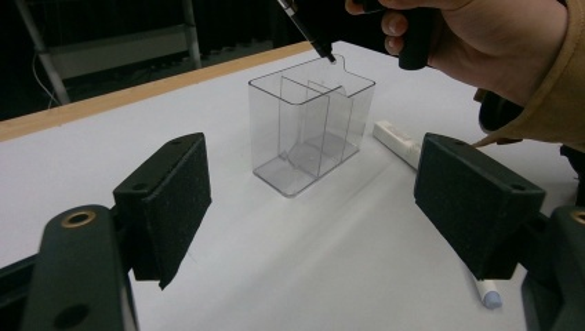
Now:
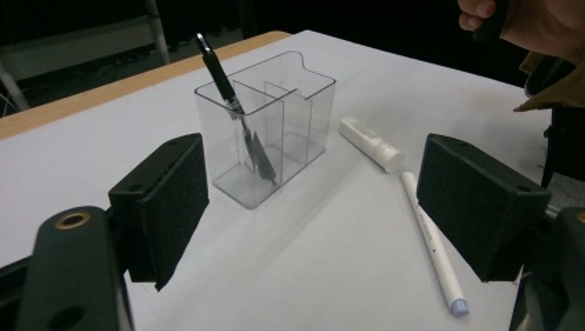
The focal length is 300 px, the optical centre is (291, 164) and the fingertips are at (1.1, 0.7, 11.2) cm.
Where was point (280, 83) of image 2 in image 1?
[322, 82]
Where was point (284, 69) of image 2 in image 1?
[326, 70]
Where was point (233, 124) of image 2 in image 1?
[282, 114]
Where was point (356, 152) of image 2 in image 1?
[389, 153]
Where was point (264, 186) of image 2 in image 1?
[302, 178]
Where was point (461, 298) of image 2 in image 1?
[494, 291]
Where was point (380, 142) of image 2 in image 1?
[413, 145]
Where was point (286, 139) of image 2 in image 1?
[325, 136]
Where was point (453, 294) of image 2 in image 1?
[485, 286]
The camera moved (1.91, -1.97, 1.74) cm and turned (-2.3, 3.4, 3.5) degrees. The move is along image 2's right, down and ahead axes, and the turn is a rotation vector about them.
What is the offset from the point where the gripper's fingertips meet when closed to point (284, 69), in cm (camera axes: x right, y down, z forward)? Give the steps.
In image 1: (326, 70)
Lens distortion: small
Without the rotation = (326, 70) rotated by (2.3, -3.4, -3.5) degrees = (302, 56)
Shift in x = 302 - 284 = 18 px
Pixels from centre = 302 - 291 = 11 px
Depth = (focal length · move right - pixels from centre · move ahead) / shift = (300 · 1.91 - 11 · 1.74) / 18 = (573 - 19.14) / 18 = 553.86 / 18 = 30.8 cm
Right of the camera = (x - centre x) · depth / focal length = (284 - 291) · 30.8 / 300 = -0.7 cm
Down from the camera = (y - centre y) · depth / focal length = (69 - 164) · 30.8 / 300 = -9.8 cm
From the fingertips = (right, down, depth) - fingertips = (-0.7, -9.8, 30.8) - (1.1, 0.7, 11.2) = (-1.8, -10.5, 19.6) cm
Between the fingers? no
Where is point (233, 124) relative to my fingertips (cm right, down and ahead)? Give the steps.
In image 1: (282, 114)
Lens distortion: small
Without the rotation = (282, 114) rotated by (2.3, -3.4, -3.5) degrees = (261, 103)
Shift in x = 261 - 233 = 28 px
Pixels from centre = 261 - 291 = -30 px
Depth = (focal length · move right - pixels from centre · move ahead) / shift = (300 · 1.91 - (-30) · 1.74) / 28 = (573 - (-52.2)) / 28 = 625.2 / 28 = 22.3 cm
Right of the camera = (x - centre x) · depth / focal length = (233 - 291) · 22.3 / 300 = -4.3 cm
Down from the camera = (y - centre y) · depth / focal length = (124 - 164) · 22.3 / 300 = -3.0 cm
From the fingertips = (right, down, depth) - fingertips = (-4.3, -3.0, 22.3) - (1.1, 0.7, 11.2) = (-5.4, -3.7, 11.1) cm
Between the fingers? no
